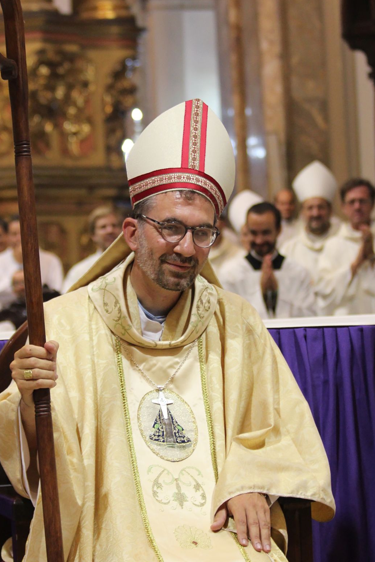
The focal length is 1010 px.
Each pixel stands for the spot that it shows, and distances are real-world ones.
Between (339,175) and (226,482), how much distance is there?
30.4 feet

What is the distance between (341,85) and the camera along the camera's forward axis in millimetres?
11423

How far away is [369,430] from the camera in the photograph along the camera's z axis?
11.1 feet

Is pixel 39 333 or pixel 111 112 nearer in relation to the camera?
pixel 39 333

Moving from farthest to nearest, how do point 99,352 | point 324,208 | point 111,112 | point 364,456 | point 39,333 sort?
point 111,112 → point 324,208 → point 364,456 → point 99,352 → point 39,333

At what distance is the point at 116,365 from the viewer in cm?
278

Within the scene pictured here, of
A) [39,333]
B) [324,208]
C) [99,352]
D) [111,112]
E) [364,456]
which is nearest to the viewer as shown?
[39,333]

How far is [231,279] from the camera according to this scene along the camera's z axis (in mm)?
6638

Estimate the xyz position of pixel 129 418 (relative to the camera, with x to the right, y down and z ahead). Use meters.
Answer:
(-0.16, 0.37, 2.74)

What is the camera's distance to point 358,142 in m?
11.7

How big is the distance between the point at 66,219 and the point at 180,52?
5.82 metres

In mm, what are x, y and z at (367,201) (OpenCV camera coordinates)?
(1272, -558, 7095)

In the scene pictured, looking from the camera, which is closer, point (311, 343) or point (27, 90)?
point (27, 90)

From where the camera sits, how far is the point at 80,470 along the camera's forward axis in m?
2.51

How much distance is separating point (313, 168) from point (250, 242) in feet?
7.82

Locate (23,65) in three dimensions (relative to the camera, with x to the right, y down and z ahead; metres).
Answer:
(-0.38, -0.50, 2.35)

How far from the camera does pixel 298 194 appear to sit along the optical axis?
8.77 m

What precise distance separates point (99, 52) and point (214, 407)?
9.20 m

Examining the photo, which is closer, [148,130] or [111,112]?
[148,130]

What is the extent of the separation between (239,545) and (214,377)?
50 cm

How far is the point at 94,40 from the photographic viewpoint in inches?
449

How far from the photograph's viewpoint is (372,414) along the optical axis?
3370 millimetres

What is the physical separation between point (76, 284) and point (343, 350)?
990mm
